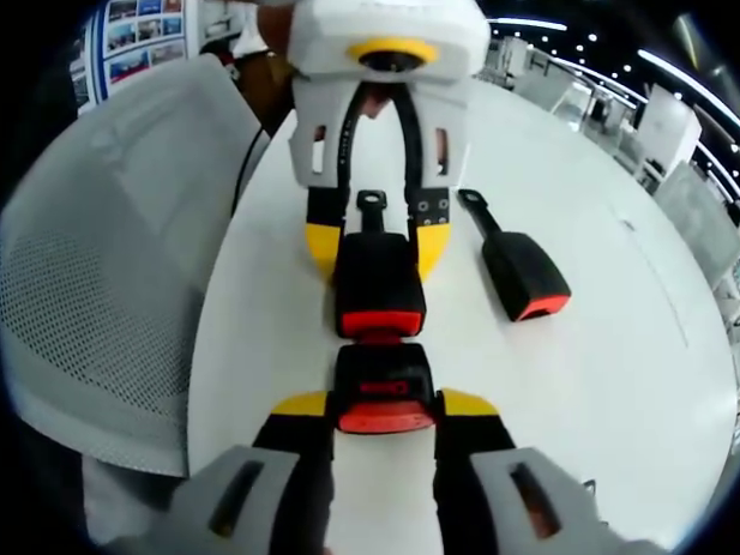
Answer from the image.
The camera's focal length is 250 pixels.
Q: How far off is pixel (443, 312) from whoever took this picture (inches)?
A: 6.5
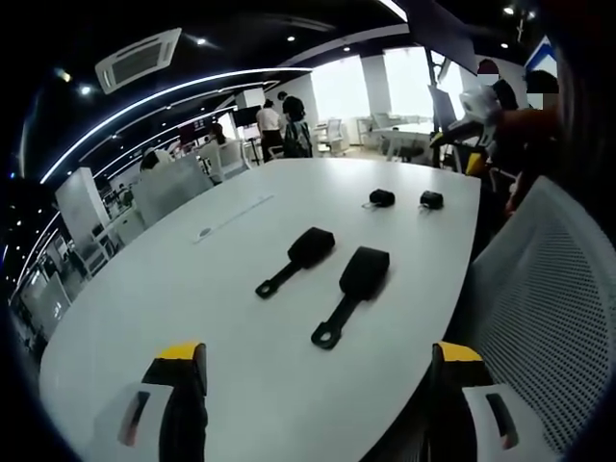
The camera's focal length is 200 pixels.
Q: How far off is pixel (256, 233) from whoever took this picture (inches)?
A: 17.8
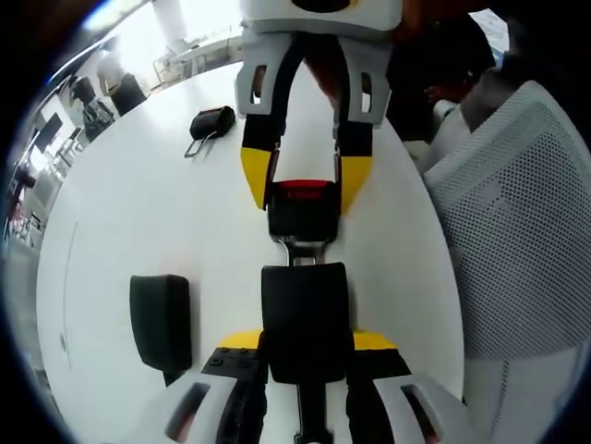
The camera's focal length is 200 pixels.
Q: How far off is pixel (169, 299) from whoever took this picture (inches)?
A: 4.1
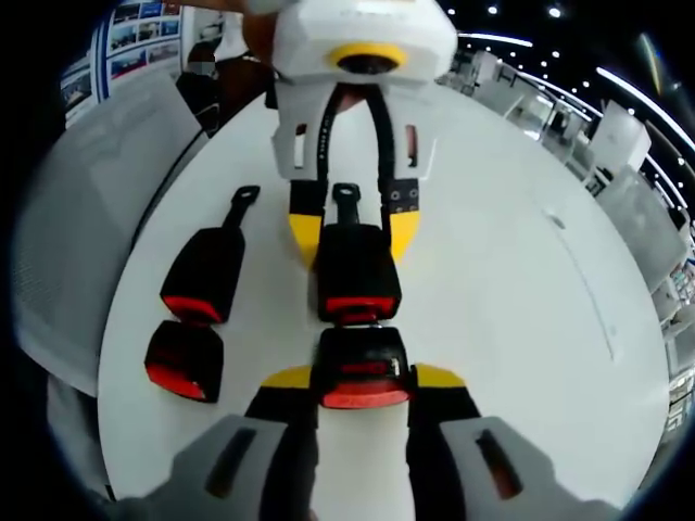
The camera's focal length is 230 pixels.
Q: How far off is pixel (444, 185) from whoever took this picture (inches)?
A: 10.8
